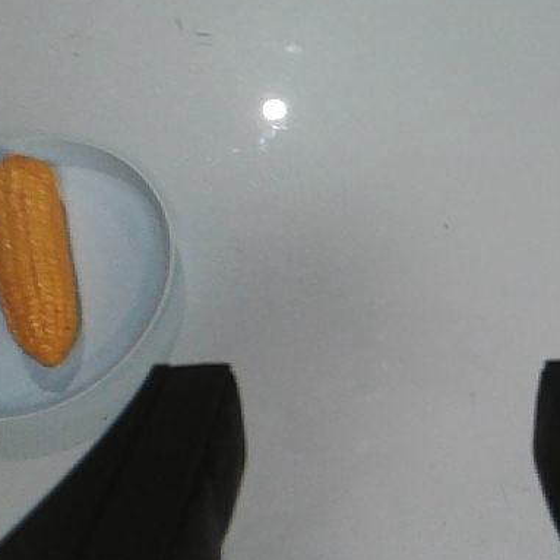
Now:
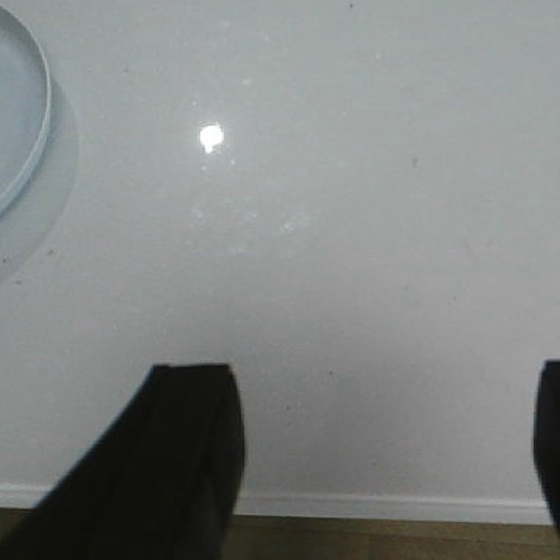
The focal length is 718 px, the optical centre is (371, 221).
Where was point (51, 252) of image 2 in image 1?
hidden
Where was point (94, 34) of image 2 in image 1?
[214, 205]
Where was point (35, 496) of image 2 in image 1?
out of view
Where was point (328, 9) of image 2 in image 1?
[423, 221]
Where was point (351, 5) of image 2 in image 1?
[445, 221]
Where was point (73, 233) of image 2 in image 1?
hidden
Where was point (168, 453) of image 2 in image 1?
on the gripper
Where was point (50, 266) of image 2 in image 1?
hidden
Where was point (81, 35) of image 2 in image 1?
[202, 204]
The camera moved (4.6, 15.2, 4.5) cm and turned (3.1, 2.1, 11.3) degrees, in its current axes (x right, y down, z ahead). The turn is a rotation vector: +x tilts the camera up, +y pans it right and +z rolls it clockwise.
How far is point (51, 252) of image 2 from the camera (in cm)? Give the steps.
In image 1: hidden, so can't triangulate
Depth by eye ≈ 38.1 cm
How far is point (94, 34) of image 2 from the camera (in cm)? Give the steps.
In image 1: (214, 205)
Lens distortion: small
With the camera's turn undone = (214, 205) rotated by (-3.1, -2.1, -11.3) degrees = (190, 278)
Parallax in y = 278 - 34 = 244 px
Pixels from centre = 278 - 221 = 57 px
Depth = (focal length · move down - pixels from centre · move ahead) / parallax = (718 · 15.2 - 57 · 4.5) / 244 = (10913.6 - 256.5) / 244 = 10657.1 / 244 = 43.7 cm
